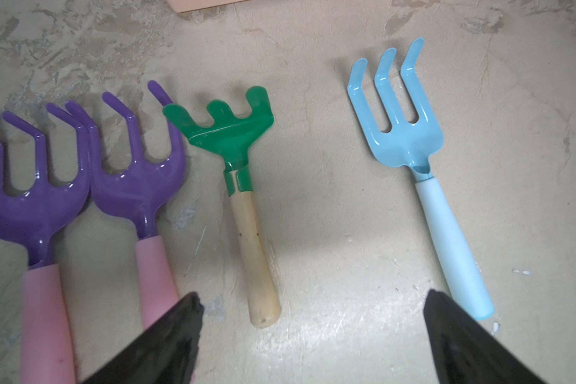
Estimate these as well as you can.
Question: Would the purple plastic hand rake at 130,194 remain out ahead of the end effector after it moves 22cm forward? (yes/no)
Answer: No

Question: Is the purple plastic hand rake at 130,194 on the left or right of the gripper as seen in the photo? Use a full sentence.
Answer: The side of the gripper that the purple plastic hand rake at 130,194 is on is the left.

